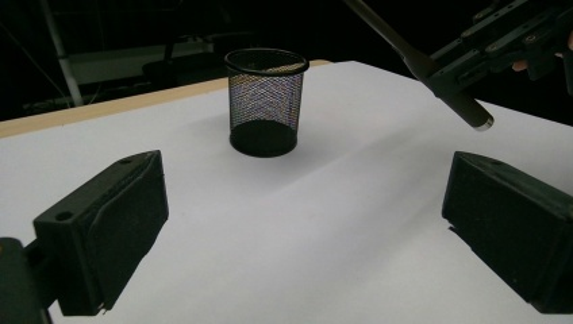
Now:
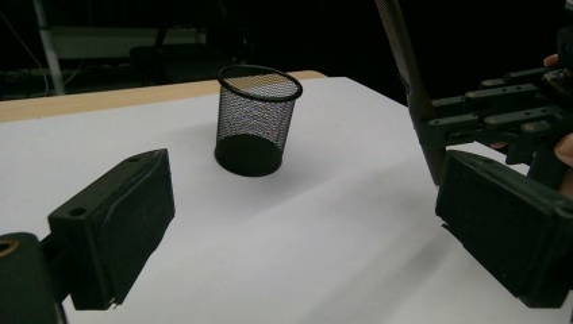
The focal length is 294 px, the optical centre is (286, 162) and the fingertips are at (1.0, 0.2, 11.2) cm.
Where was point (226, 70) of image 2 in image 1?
[231, 55]
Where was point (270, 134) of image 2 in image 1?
[282, 113]
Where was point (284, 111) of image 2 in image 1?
[293, 85]
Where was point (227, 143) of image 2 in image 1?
[241, 129]
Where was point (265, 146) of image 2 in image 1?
[279, 128]
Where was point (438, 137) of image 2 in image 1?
[449, 84]
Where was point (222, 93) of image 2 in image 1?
[230, 79]
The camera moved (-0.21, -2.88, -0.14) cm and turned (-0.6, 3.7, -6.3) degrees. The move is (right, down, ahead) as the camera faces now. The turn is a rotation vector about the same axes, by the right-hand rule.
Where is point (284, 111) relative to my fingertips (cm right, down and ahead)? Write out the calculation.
Same point in image 1: (293, 85)
Lens distortion: small
Corrected for the turn = (293, 85) rotated by (0.6, -3.7, 6.3) degrees = (283, 82)
Disparity in y = 82 − 111 = -29 px
Pixels from centre = 82 − 162 = -80 px
Depth = (focal length × move down − pixels from centre × move ahead) / disparity = (294 × (-2.88) − (-80) × (-0.14)) / (-29) = (-846.72 − 11.2) / (-29) = -857.92 / (-29) = 29.6 cm
Right of the camera = (x − centre x) × depth / focal length = (284 − 286) × 29.6 / 294 = -0.2 cm
Down from the camera = (y − centre y) × depth / focal length = (111 − 162) × 29.6 / 294 = -5.1 cm
Offset = (right, down, depth) − fingertips = (-0.2, -5.1, 29.6) − (1.0, 0.2, 11.2) = (-1.2, -5.3, 18.4) cm
If I closed now, would that point be between the fingertips? no
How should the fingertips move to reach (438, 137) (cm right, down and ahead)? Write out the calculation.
Same point in image 1: (449, 84)
Lens distortion: small
Corrected for the turn = (449, 84) rotated by (0.6, -3.7, 6.3) degrees = (433, 100)
Disparity in y = 100 − 137 = -37 px
Pixels from centre = 100 − 162 = -62 px
Depth = (focal length × move down − pixels from centre × move ahead) / disparity = (294 × (-2.88) − (-62) × (-0.14)) / (-37) = (-846.72 − 8.68) / (-37) = -855.4 / (-37) = 23.1 cm
Right of the camera = (x − centre x) × depth / focal length = (438 − 286) × 23.1 / 294 = 11.9 cm
Down from the camera = (y − centre y) × depth / focal length = (137 − 162) × 23.1 / 294 = -2.0 cm
Offset = (right, down, depth) − fingertips = (11.9, -2.0, 23.1) − (1.0, 0.2, 11.2) = (10.9, -2.2, 11.9) cm
If I closed now, would that point be between the fingertips? no
